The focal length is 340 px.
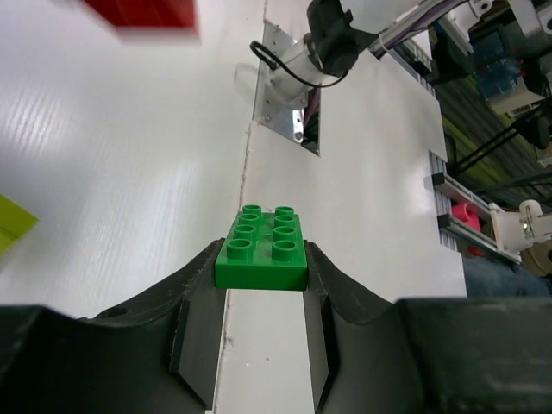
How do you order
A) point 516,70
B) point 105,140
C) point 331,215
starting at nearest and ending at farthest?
point 105,140, point 331,215, point 516,70

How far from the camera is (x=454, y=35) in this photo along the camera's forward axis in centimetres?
126.2

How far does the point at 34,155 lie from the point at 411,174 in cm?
66.6

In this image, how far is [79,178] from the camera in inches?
12.10

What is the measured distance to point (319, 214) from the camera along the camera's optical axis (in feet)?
1.638

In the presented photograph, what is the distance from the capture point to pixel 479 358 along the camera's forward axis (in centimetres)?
3.0

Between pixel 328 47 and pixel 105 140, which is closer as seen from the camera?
pixel 105 140

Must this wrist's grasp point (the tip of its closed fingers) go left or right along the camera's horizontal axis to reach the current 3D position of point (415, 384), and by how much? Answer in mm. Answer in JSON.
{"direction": "right", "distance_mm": 21}

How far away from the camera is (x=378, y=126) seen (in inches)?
27.23

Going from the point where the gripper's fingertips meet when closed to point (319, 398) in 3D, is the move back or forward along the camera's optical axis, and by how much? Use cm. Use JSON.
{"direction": "back", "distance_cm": 6.4}

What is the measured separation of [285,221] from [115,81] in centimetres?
30.2

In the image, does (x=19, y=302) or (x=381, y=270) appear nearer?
(x=19, y=302)

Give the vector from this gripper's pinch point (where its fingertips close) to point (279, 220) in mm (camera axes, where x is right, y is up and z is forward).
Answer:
(7, 13, 5)

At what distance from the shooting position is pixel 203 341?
3.93 inches

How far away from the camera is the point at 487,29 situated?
7.534ft

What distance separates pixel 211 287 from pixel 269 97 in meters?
0.432

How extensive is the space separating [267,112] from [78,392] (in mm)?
472

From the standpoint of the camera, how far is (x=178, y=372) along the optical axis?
0.249 ft

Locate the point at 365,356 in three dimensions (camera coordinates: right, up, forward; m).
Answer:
(0.013, -0.022, 0.050)

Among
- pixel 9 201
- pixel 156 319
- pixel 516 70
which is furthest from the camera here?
pixel 516 70

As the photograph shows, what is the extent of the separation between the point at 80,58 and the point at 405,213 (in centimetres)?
58.1

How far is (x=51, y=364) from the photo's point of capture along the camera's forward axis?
4.0 centimetres

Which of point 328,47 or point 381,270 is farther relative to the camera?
point 381,270

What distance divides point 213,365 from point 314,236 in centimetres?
37.1

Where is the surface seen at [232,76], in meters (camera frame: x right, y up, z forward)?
(-0.065, 0.182, 0.467)

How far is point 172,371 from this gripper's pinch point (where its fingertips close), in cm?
8.1

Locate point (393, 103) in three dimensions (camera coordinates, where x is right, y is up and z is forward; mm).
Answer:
(263, 239, 773)
